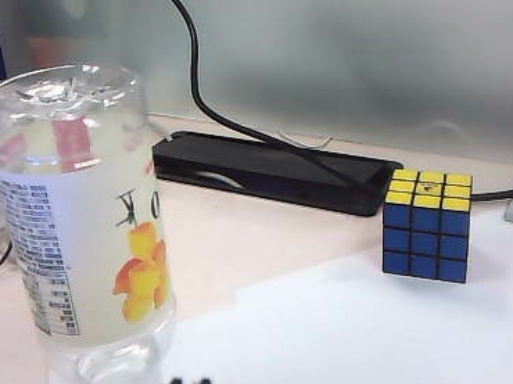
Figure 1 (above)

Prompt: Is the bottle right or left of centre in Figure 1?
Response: left

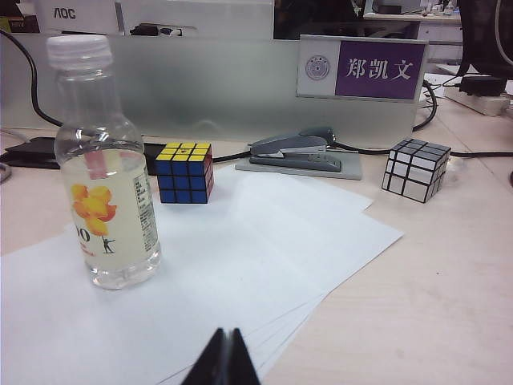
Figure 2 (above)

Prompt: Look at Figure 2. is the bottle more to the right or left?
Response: left

